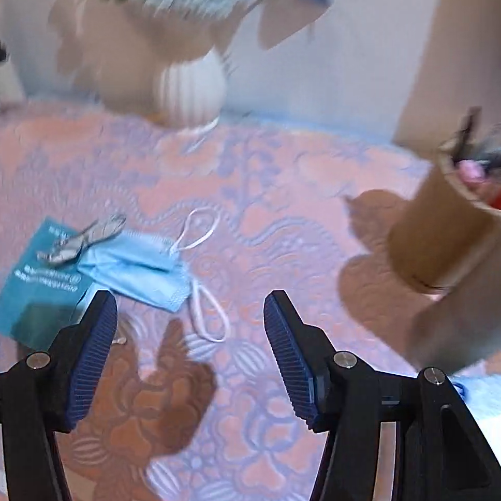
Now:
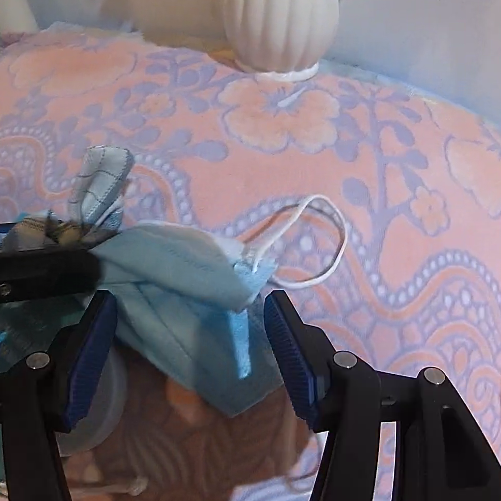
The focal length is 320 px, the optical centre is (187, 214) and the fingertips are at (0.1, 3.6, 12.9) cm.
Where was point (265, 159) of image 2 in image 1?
[179, 181]
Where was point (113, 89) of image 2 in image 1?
[89, 147]
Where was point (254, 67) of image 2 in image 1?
[175, 127]
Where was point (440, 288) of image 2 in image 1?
[280, 237]
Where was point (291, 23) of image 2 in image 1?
[192, 101]
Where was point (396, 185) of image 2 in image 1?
[254, 187]
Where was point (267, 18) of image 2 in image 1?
[179, 100]
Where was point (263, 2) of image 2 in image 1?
[176, 90]
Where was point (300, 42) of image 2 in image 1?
[200, 111]
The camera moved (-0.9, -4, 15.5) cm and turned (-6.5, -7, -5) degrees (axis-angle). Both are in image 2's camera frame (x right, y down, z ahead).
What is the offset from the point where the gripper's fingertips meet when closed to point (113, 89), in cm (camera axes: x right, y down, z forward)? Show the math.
Match in image 1: (89, 147)
Lens distortion: too large to triangulate
Depth ≈ 23.3 cm
Right of the camera ≈ -5.8 cm
Down from the camera ≈ -9.8 cm
Offset = (right, down, depth) − fingertips = (-5.8, -9.8, 23.3) − (0.1, 3.6, 12.9) = (-5.9, -13.4, 10.4) cm
Would the fingertips close on that exact spot? no
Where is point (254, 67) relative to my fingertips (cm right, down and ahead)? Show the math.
Match in image 1: (175, 127)
Lens distortion: too large to triangulate
Depth ≈ 22.3 cm
Right of the camera ≈ 5.2 cm
Down from the camera ≈ -11.3 cm
Offset = (right, down, depth) − fingertips = (5.2, -11.3, 22.3) − (0.1, 3.6, 12.9) = (5.1, -14.9, 9.4) cm
Would the fingertips close on that exact spot? no
